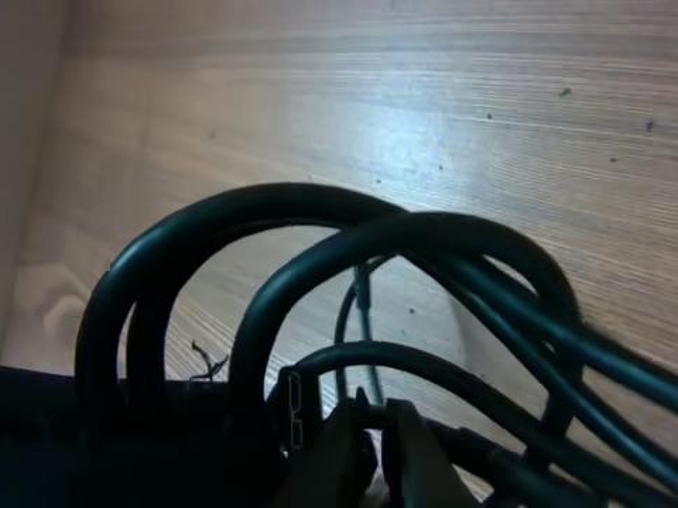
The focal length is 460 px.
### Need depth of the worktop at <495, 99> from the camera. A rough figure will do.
30 centimetres.

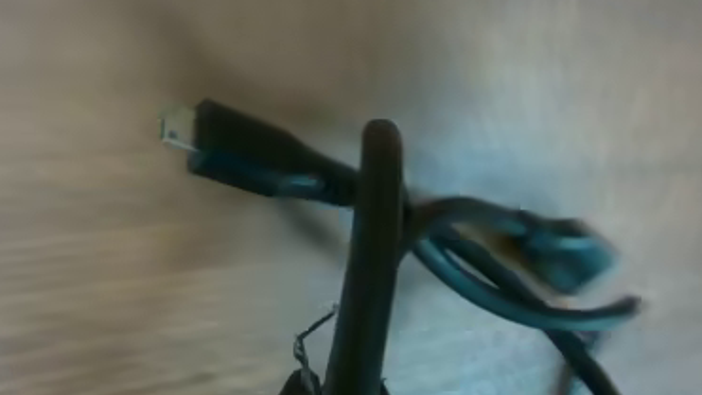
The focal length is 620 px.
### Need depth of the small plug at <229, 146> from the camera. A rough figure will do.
13 centimetres.

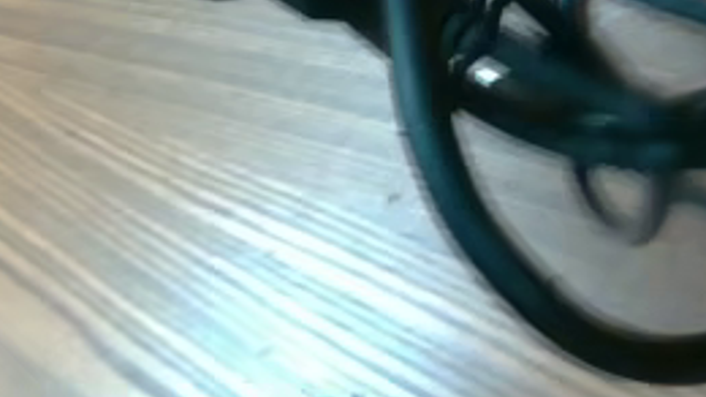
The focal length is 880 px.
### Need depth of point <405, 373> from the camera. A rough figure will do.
32 centimetres.

